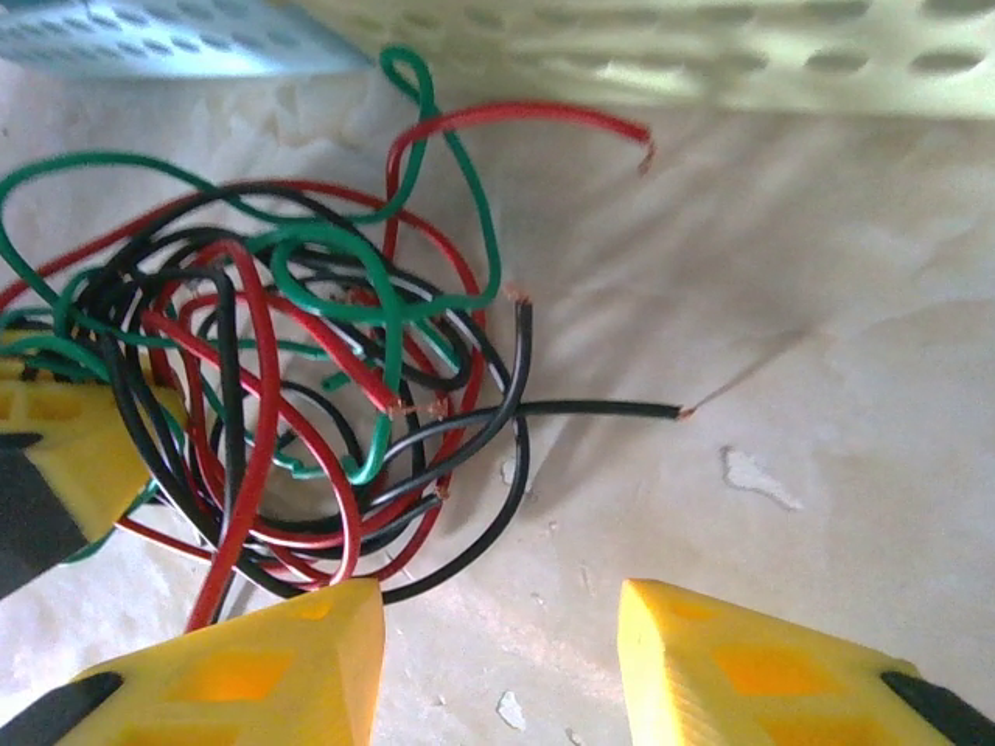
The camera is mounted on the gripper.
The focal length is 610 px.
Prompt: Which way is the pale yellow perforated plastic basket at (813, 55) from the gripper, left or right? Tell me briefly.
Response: It's right for the pale yellow perforated plastic basket.

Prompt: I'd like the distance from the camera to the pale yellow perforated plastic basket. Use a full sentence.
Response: The pale yellow perforated plastic basket sits about 9.4 cm away.

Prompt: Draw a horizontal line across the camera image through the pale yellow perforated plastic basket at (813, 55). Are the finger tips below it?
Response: Yes.

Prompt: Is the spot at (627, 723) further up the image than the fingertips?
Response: No.

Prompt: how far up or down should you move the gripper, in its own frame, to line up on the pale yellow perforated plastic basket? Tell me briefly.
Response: A correction of 7.7 cm up.

